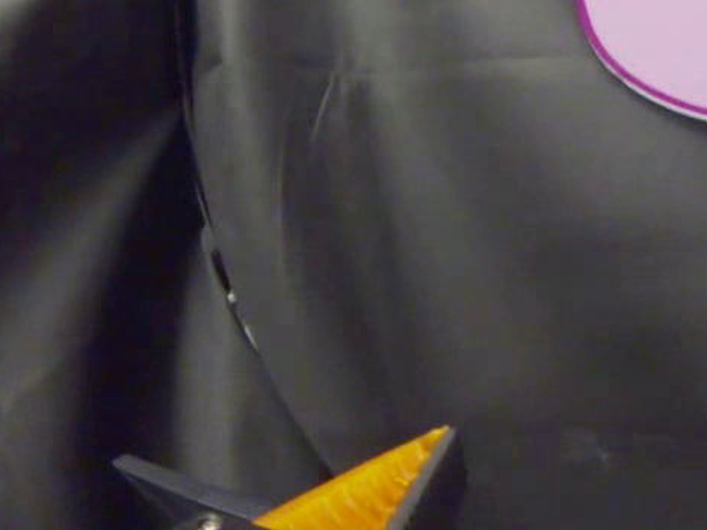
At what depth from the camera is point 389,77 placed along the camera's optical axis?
1.005 ft

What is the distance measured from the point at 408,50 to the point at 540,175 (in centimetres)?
13.1

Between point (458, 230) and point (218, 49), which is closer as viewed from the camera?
point (218, 49)

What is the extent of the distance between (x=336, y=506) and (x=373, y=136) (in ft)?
0.88

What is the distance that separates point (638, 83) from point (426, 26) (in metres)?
0.14

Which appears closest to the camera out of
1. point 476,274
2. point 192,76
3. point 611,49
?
point 611,49

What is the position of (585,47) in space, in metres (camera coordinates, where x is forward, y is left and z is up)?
(0.253, -0.130, 0.156)

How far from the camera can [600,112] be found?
265 millimetres

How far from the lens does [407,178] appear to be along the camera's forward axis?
0.33 m

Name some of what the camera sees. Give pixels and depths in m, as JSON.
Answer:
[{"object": "black cloth wall", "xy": [524, 246], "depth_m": 0.324}]

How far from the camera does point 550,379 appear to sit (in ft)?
1.15

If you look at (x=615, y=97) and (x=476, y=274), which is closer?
(x=615, y=97)

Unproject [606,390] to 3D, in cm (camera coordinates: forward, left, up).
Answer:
(33.4, -18.5, -11.5)

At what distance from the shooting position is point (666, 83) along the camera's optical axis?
235 mm

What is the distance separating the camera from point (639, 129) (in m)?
0.26

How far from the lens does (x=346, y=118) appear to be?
31.6cm

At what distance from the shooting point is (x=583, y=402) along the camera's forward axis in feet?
1.13

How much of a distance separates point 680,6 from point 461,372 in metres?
0.34
